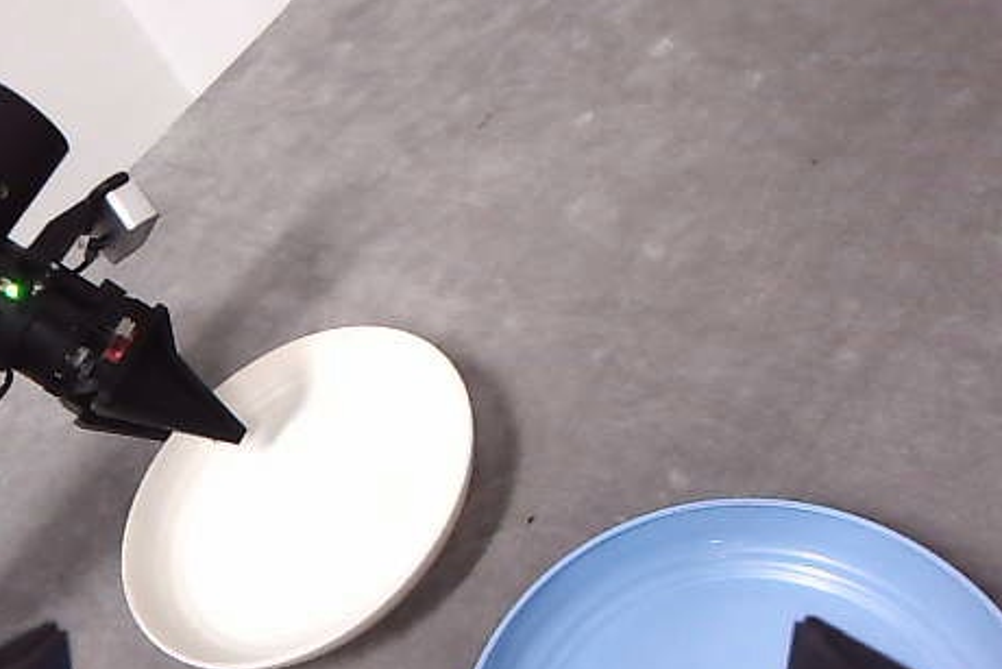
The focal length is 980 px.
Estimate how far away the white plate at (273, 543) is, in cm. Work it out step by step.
Physical size ≈ 19.3 cm
Opposite edges: (157, 645), (445, 357)
Size in the image = sqrt((445 - 157)^2 + (645 - 357)^2) = 407 px
Distance = focal length * physical size / size in the image = 980 * 19.3 / 407 = 46.5 cm
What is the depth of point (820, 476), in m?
0.397
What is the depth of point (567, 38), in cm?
67.0
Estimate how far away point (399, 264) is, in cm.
60.1
